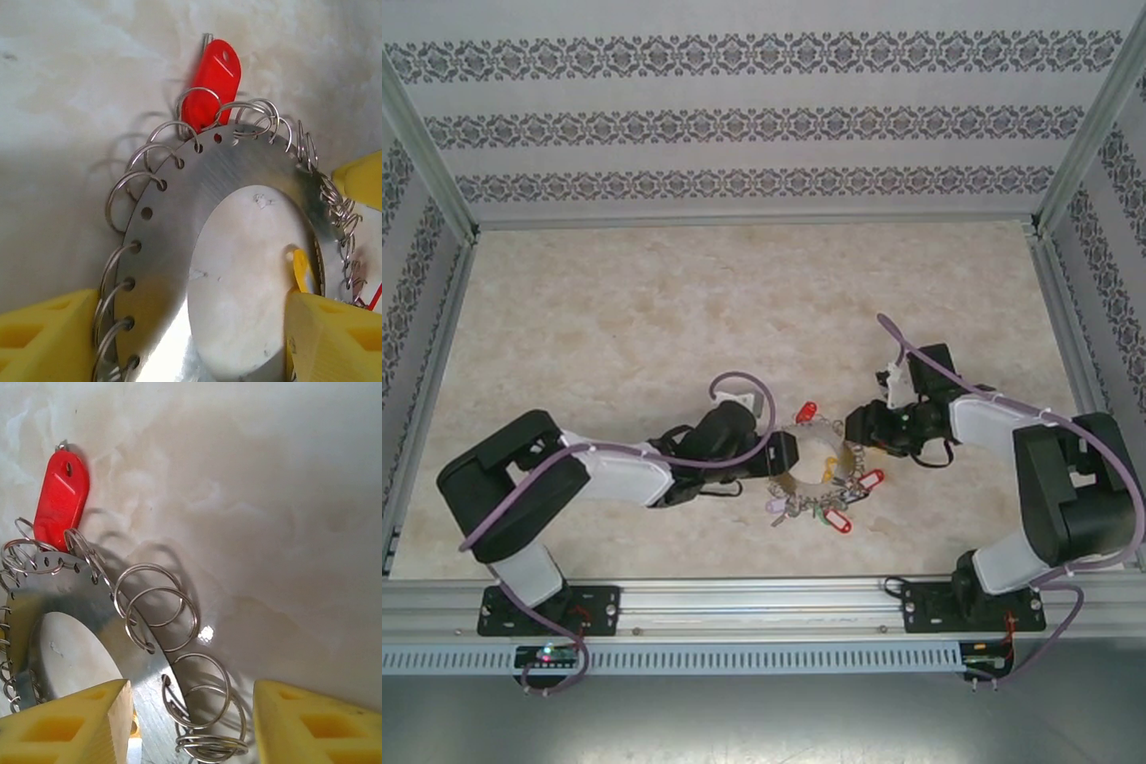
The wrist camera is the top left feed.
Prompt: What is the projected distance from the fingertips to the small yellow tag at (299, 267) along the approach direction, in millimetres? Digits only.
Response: 57

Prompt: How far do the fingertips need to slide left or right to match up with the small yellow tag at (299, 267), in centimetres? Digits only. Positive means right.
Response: +5.2

